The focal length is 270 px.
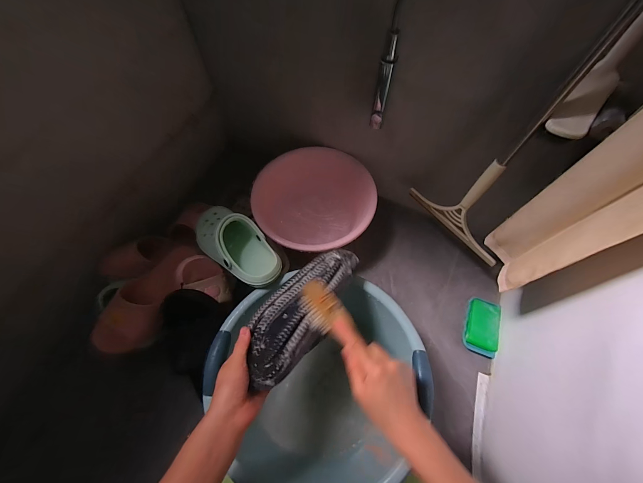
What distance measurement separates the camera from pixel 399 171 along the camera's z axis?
2.224 feet

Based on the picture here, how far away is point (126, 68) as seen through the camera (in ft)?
1.96

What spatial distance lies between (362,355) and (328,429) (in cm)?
29.4

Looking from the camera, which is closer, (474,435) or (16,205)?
(16,205)

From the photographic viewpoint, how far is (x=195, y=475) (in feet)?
0.96

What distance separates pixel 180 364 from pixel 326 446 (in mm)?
331

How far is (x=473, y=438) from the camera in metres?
0.55

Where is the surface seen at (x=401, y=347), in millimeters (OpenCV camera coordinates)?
(149, 198, 507)

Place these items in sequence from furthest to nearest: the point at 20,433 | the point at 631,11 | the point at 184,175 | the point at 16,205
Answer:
the point at 184,175
the point at 20,433
the point at 16,205
the point at 631,11

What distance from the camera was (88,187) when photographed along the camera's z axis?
59.2 cm

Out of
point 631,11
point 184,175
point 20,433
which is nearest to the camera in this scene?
point 631,11

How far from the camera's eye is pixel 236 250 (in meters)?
0.61

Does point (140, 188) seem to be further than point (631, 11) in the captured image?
Yes

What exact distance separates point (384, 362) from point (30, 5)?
2.545ft

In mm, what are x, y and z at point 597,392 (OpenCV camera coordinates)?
(340, 186, 334)

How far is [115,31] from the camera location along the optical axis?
56.0cm

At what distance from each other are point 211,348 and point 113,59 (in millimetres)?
627

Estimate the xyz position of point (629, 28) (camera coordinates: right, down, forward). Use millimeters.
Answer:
(354, -245, 313)

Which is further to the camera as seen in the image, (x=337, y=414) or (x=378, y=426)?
(x=337, y=414)

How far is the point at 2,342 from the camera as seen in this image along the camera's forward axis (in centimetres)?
49.4

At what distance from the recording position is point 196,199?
0.83 meters

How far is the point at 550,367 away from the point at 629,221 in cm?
24.1

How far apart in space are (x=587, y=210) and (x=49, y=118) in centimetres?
88.9
